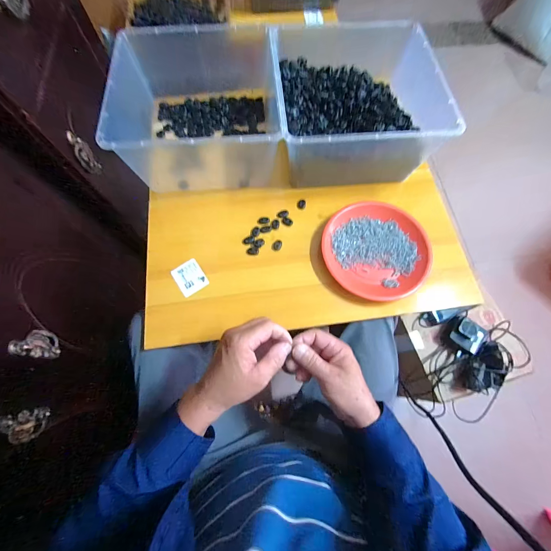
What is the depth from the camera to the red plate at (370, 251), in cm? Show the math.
Opposite edges: (321, 251), (431, 251)
Real size across the view ≈ 20.6 cm
Apparent size = 431 - 321 = 110 px
Focal length ≈ 270 px
Distance = focal length · real size / apparent size = 270 · 20.6 / 110 = 50.6 cm
